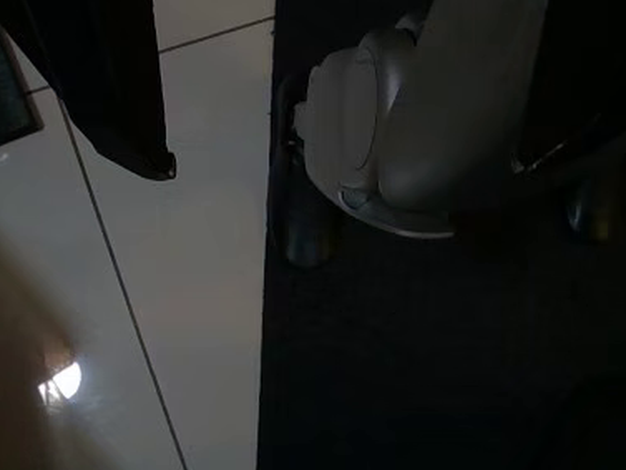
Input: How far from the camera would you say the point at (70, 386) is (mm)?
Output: Close to 621 mm.
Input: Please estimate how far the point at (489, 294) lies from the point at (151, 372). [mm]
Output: Around 341 mm.
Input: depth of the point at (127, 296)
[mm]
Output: 626 mm, roughly.
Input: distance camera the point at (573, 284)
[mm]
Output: I'd say 695 mm.
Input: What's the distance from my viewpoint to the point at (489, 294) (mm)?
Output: Roughly 688 mm.
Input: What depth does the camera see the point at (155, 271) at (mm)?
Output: Close to 629 mm.
